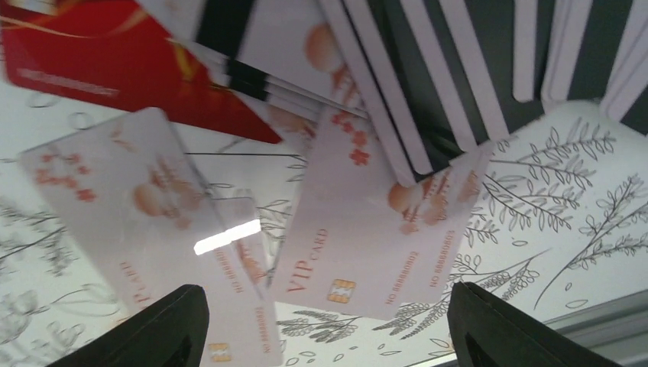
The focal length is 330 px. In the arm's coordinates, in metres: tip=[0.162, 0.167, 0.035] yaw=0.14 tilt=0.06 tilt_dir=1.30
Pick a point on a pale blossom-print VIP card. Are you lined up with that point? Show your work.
Pale blossom-print VIP card: at (113, 175)
Going straight down, the gripper lands at: (330, 247)
Gap right in the image ≈ -0.074 m
Gap up in the image ≈ 0.031 m
Image right, in the arm's axes = (cos(yaw), sin(yaw)) = (cos(0.14), sin(0.14)) = (0.990, 0.140)
Image up, in the arm's axes = (-sin(yaw), cos(yaw)) = (-0.140, 0.990)
Move = gap right * image right + gap up * image up = -0.074 * (0.990, 0.140) + 0.031 * (-0.140, 0.990) = (-0.078, 0.020) m
New position = tip + move = (0.162, 0.167) + (-0.078, 0.020) = (0.084, 0.187) m
Length of the move = sqrt((-0.078)^2 + 0.020^2) = 0.081 m
Lined up (within 0.02 m)? 0.081 >= 0.02, so no
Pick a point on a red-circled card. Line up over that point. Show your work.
Red-circled card: at (91, 53)
Going straight down, the gripper lands at: (330, 247)
Gap right in the image ≈ -0.070 m
Gap up in the image ≈ 0.069 m
Image right, in the arm's axes = (cos(yaw), sin(yaw)) = (cos(0.14), sin(0.14)) = (0.990, 0.140)
Image up, in the arm's axes = (-sin(yaw), cos(yaw)) = (-0.140, 0.990)
Move = gap right * image right + gap up * image up = -0.070 * (0.990, 0.140) + 0.069 * (-0.140, 0.990) = (-0.079, 0.059) m
New position = tip + move = (0.162, 0.167) + (-0.079, 0.059) = (0.083, 0.226) m
Length of the move = sqrt((-0.079)^2 + 0.059^2) = 0.099 m
Lined up before moving (within 0.02 m)? 0.099 >= 0.02, so no
